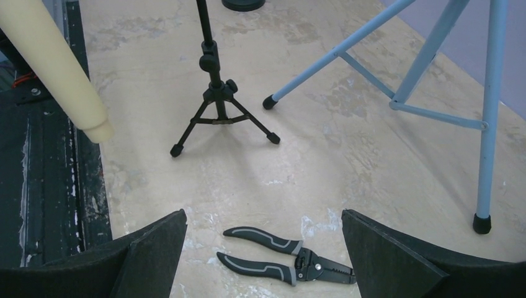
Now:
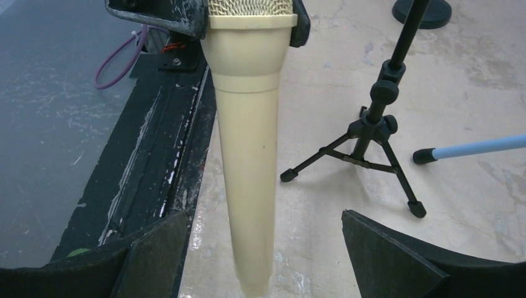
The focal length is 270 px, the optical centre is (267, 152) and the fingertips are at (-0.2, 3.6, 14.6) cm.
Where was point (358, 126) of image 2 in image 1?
[209, 93]
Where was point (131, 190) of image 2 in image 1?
[37, 216]
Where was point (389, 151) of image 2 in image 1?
[237, 104]
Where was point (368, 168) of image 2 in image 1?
[232, 123]
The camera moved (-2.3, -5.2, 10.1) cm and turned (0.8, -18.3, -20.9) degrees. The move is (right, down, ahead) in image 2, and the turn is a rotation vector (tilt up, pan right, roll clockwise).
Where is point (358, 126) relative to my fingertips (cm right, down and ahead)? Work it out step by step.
In image 1: (209, 93)
Lens distortion: small
With the camera's turn undone = (209, 93) rotated by (-0.8, 18.3, 20.9) degrees = (318, 96)
Parallax in x = 318 - 358 = -40 px
Pixels from centre = 318 - 267 = 51 px
Depth = (focal length · move right - pixels from centre · move ahead) / parallax = (270 · (-2.3) - 51 · 10.1) / (-40) = (-621 - 515.1) / (-40) = -1136.1 / (-40) = 28.4 cm
Right of the camera = (x - centre x) · depth / focal length = (358 - 267) · 28.4 / 270 = 9.6 cm
Down from the camera = (y - centre y) · depth / focal length = (126 - 152) · 28.4 / 270 = -2.7 cm
From the fingertips = (right, down, depth) - fingertips = (9.6, -2.7, 28.4) - (-0.2, 3.6, 14.6) = (9.8, -6.3, 13.8) cm
Would closing now pinch that exact spot? no
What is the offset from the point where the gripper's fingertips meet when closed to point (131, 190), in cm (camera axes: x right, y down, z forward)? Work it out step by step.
In image 1: (37, 216)
Lens distortion: small
With the camera's turn undone = (37, 216) rotated by (-0.8, 18.3, 20.9) degrees = (149, 151)
Parallax in y = 151 - 190 = -39 px
Pixels from centre = 151 - 152 = -1 px
Depth = (focal length · move down - pixels from centre · move ahead) / parallax = (270 · (-5.2) - (-1) · 10.1) / (-39) = (-1404 - (-10.1)) / (-39) = -1393.9 / (-39) = 35.7 cm
Right of the camera ≈ -18.2 cm
Down from the camera ≈ 5.1 cm
From the fingertips = (right, down, depth) - fingertips = (-18.2, 5.1, 35.7) - (-0.2, 3.6, 14.6) = (-18.0, 1.5, 21.1) cm
Would closing now pinch that exact spot? no
